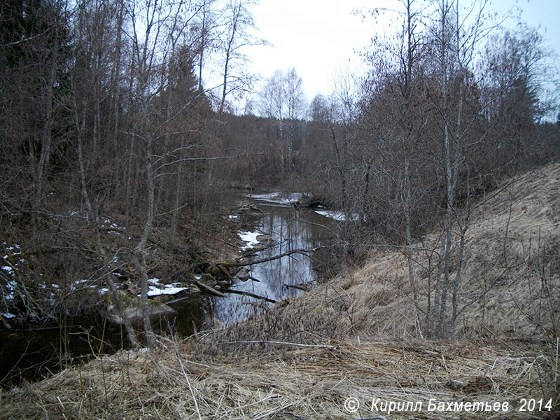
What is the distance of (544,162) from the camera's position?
1233cm

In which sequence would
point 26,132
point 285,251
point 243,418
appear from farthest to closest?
point 285,251 → point 26,132 → point 243,418

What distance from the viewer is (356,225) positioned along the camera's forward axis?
11.6 meters

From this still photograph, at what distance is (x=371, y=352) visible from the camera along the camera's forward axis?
9.09 feet

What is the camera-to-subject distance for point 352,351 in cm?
280

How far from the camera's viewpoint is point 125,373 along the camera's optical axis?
2457 mm

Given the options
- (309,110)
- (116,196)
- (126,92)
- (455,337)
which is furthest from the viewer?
(309,110)

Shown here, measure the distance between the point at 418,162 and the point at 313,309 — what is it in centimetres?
331

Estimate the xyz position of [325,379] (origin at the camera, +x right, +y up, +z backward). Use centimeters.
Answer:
(32, -119, -227)

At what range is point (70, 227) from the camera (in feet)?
28.1

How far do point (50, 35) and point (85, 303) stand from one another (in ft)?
22.8

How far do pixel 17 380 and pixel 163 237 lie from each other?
297 inches

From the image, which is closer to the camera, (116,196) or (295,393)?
(295,393)

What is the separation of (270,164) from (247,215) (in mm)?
12811

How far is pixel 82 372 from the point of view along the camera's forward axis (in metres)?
2.54

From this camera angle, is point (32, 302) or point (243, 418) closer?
point (243, 418)

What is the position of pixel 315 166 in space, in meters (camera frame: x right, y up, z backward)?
(2.25, 2.74, -20.64)

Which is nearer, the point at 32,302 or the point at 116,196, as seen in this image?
the point at 32,302

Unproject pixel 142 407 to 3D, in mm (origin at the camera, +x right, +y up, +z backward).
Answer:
(-822, -1181, -1939)

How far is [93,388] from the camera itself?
7.10 ft

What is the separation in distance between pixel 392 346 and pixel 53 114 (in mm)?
13005

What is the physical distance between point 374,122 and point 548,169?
7.36m

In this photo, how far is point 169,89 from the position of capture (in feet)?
24.2
